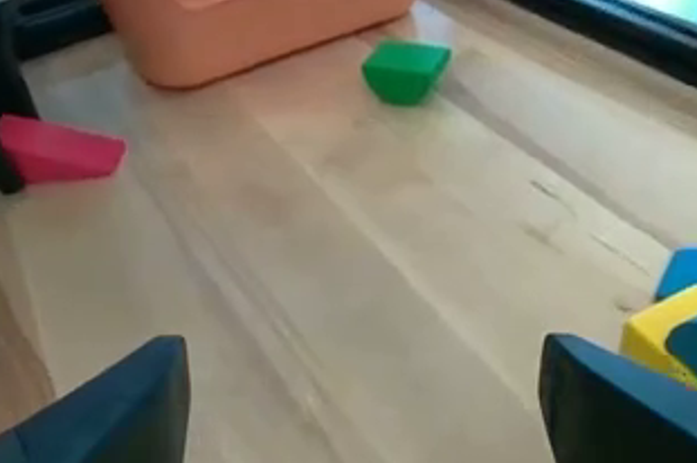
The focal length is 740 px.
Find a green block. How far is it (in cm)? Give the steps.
Location: (403, 68)
Edge pixels: (362, 69), (436, 77)
Apparent span = sqrt((436 - 362)^2 + (77 - 69)^2) = 74 px
Actual span: about 3.8 cm
Depth = focal length * actual span / apparent span = 740 * 3.8 / 74 = 38.0 cm
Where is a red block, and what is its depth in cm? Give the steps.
Location: (57, 151)
Edge pixels: (4, 146), (116, 168)
Apparent span = sqrt((116 - 4)^2 + (168 - 146)^2) = 114 px
Actual span: about 5.5 cm
Depth = focal length * actual span / apparent span = 740 * 5.5 / 114 = 35.7 cm
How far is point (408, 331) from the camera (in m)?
0.259
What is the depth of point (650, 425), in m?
0.078
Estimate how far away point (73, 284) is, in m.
0.305
